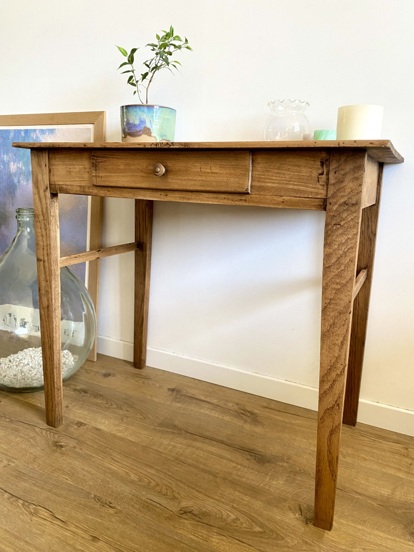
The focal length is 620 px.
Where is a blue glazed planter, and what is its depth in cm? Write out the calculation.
Position in the image: (147, 123)
Opposite edges: (121, 122), (175, 124)
Apparent size = sqrt((175 - 121)^2 + (124 - 122)^2) = 54 px
True size: about 13.8 cm
Depth = focal length * true size / apparent size = 620 * 13.8 / 54 = 158.4 cm
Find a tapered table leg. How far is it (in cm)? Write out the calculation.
Position in the image: (336, 319)
Opposite edges: (325, 528), (347, 153)
Apparent size = sqrt((347 - 325)^2 + (528 - 153)^2) = 376 px
True size: about 74.5 cm
Depth = focal length * true size / apparent size = 620 * 74.5 / 376 = 122.8 cm
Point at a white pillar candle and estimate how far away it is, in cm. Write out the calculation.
Position in the image: (359, 122)
Opposite edges: (337, 125), (382, 118)
Apparent size = sqrt((382 - 337)^2 + (125 - 118)^2) = 46 px
True size: about 10.1 cm
Depth = focal length * true size / apparent size = 620 * 10.1 / 46 = 136.1 cm
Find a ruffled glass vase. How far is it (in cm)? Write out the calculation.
Position in the image: (287, 121)
Opposite edges: (264, 130), (305, 115)
Apparent size = sqrt((305 - 264)^2 + (130 - 115)^2) = 44 px
True size: about 10.5 cm
Depth = focal length * true size / apparent size = 620 * 10.5 / 44 = 148.0 cm
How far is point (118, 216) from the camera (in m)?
1.986
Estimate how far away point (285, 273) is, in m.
1.743
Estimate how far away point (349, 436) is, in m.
1.632
